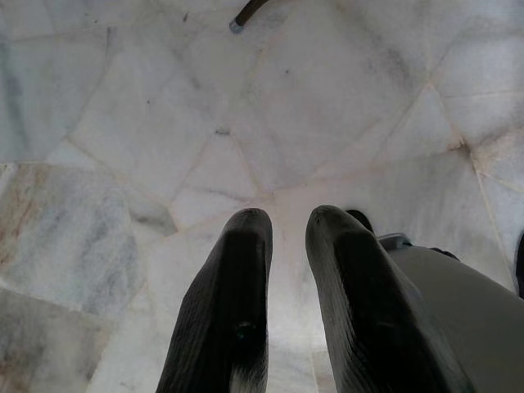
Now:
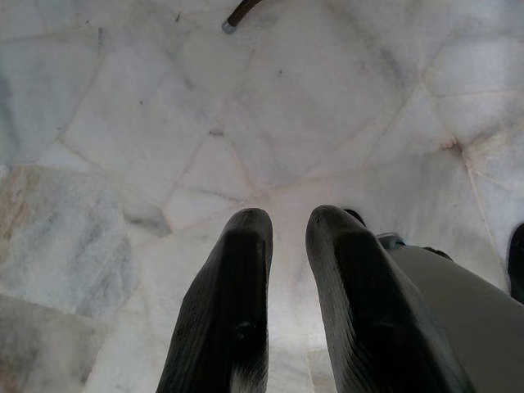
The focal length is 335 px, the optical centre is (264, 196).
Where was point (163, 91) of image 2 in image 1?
[170, 90]
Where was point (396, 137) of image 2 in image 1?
[403, 138]
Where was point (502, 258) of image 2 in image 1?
[510, 260]
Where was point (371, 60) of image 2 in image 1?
[378, 60]
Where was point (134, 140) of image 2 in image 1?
[141, 139]
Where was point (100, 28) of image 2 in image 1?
[108, 27]
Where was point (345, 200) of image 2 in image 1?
[351, 200]
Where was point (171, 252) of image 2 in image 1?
[177, 251]
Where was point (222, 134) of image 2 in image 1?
[228, 133]
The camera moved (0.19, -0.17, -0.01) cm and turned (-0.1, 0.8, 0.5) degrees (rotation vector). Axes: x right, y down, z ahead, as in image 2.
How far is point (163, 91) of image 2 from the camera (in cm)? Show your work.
Same point in image 1: (170, 90)
Lens distortion: small
With the camera's turn undone = (170, 90) rotated by (0.1, -0.8, -0.5) degrees = (164, 90)
Shift in x = 164 - 163 = 1 px, too small to triangulate
Depth ≈ 74.3 cm
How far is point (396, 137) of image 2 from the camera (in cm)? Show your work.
Same point in image 1: (403, 138)
Lens distortion: small
With the camera's turn undone = (403, 138) rotated by (0.1, -0.8, -0.5) degrees = (397, 137)
Shift in x = 397 - 396 = 1 px, too small to triangulate
Depth ≈ 63.8 cm
